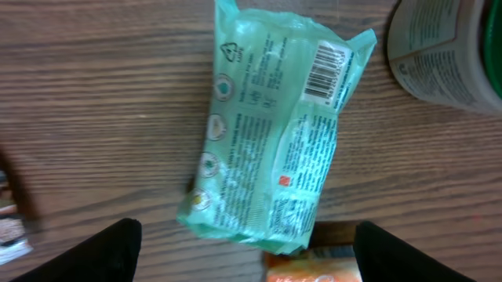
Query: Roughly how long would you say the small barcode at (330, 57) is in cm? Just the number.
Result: 2.4
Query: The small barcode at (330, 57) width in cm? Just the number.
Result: 1.4
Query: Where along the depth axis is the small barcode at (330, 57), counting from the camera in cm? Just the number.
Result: 12.2
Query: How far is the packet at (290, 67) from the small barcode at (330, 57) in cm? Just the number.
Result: 2.0
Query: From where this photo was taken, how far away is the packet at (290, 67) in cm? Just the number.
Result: 12.1
